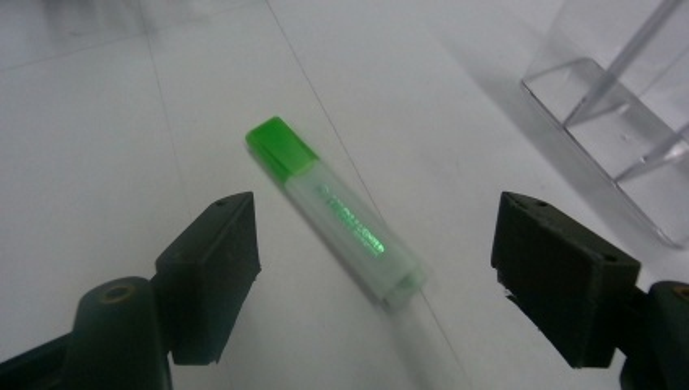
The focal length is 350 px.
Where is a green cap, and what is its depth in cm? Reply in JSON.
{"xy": [288, 158], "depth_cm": 18.1}
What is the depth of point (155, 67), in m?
0.235
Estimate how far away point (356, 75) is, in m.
0.227
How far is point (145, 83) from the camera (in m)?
0.228
